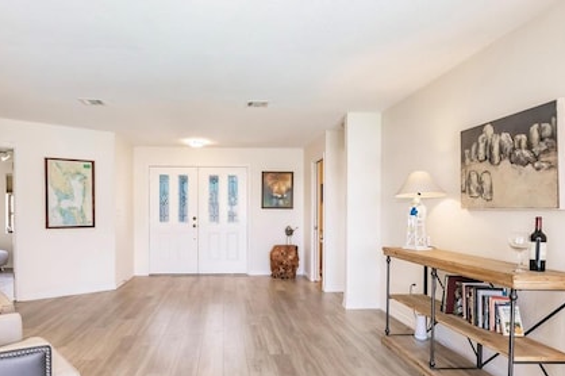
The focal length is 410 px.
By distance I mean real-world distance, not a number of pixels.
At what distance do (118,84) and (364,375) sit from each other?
3.13 metres

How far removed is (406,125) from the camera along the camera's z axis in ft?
14.1

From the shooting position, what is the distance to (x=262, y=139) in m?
6.58

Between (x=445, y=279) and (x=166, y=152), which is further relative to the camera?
(x=166, y=152)

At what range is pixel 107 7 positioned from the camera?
229cm

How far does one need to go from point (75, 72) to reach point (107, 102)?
0.91 metres

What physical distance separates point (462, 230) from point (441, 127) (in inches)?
36.0

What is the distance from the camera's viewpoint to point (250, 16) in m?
2.46

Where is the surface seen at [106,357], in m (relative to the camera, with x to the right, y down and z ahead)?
(-1.39, 1.34, 2.99)

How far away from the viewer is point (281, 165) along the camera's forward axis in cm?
753

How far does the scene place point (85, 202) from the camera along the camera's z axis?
5457 mm

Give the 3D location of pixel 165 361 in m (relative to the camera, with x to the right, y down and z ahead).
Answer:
(-0.90, 1.34, 2.96)

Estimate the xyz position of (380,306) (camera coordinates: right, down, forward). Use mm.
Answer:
(1132, 1393, 4774)

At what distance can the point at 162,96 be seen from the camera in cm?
399

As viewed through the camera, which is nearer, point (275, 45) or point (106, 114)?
point (275, 45)

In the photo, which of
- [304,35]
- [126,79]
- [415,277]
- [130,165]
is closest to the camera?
[304,35]

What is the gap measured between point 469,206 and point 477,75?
0.96 meters

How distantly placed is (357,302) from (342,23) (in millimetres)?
3240

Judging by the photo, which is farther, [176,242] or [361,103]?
[176,242]

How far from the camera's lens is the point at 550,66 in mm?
2551

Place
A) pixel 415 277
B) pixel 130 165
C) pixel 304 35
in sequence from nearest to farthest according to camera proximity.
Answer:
1. pixel 304 35
2. pixel 415 277
3. pixel 130 165

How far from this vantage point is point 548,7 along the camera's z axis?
254 cm

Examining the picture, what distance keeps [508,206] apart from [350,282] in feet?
7.75
